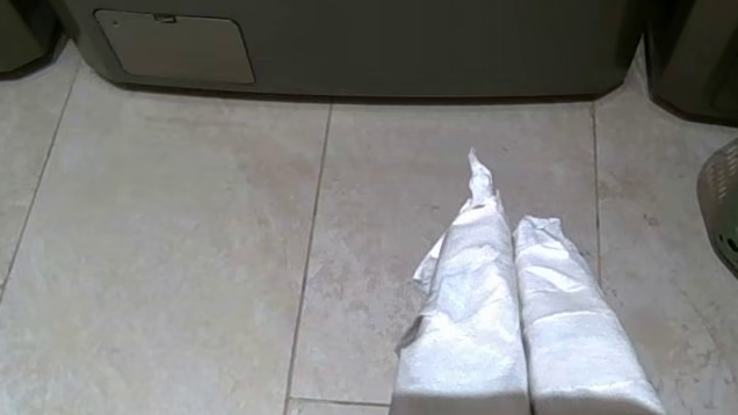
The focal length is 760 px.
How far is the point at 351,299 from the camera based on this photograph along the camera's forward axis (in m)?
0.84

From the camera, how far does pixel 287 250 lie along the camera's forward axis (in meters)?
0.87

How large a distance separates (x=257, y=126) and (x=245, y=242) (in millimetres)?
158

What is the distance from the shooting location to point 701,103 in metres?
0.90

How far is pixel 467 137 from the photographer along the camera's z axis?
36.99 inches

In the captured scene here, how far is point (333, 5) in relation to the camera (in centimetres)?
81.7

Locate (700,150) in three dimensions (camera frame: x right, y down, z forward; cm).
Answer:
(41.0, -7.2, 91.3)

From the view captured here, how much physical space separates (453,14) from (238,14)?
0.747ft

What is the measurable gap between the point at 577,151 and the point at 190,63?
470 mm

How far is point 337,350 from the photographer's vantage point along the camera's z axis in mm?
813

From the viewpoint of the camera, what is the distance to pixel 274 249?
0.88 meters

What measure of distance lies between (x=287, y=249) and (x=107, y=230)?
20.6 cm

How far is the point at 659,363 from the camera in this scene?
2.587ft

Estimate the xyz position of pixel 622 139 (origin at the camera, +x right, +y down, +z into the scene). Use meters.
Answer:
(0.316, -0.084, 0.929)

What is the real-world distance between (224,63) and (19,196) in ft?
0.93

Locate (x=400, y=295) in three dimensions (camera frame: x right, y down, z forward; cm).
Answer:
(3.7, 9.8, 84.2)

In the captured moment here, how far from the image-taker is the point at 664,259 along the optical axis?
0.85 m

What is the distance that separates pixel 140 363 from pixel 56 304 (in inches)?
4.79
